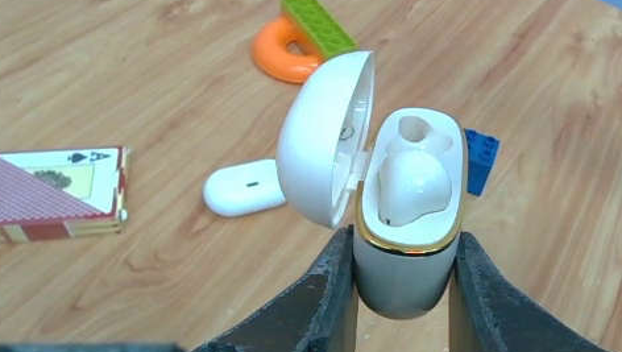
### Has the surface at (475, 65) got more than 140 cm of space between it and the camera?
no

